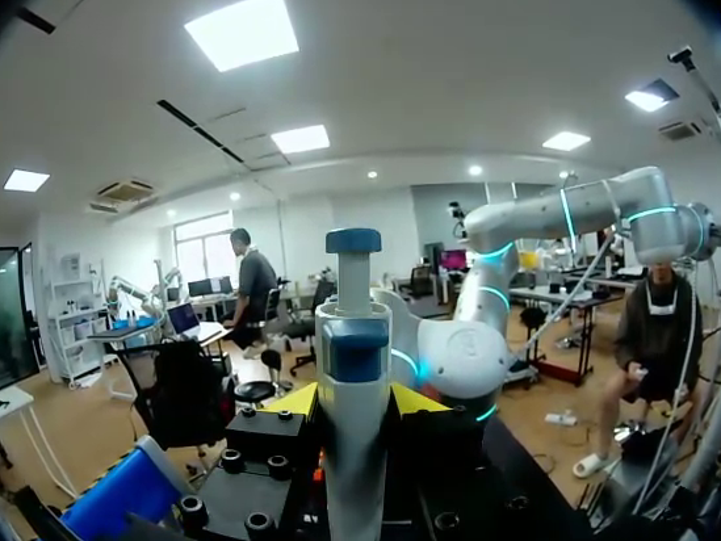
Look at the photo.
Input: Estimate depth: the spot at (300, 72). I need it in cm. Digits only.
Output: 171.9
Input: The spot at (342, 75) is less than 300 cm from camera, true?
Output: yes
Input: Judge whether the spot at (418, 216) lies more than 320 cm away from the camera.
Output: yes
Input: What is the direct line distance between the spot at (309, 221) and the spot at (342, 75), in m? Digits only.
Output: 3.565
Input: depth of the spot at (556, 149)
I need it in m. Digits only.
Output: 3.476
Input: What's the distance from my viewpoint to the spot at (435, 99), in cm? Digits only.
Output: 230.9
